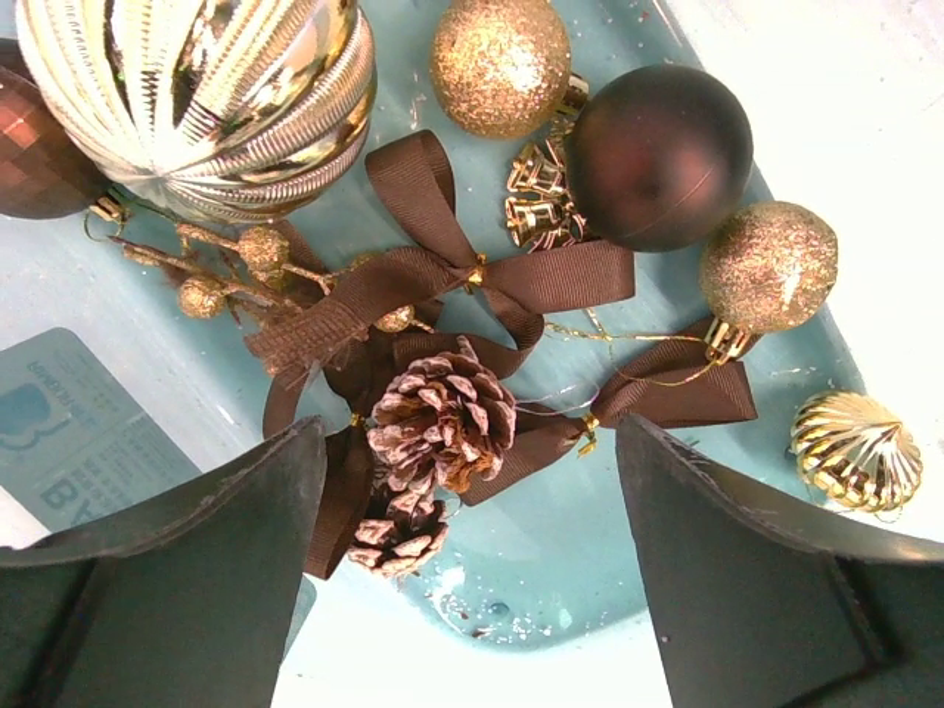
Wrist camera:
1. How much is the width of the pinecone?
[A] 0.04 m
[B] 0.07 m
[A]
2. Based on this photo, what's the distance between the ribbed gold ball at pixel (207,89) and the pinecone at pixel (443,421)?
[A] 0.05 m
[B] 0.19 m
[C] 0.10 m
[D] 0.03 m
[C]
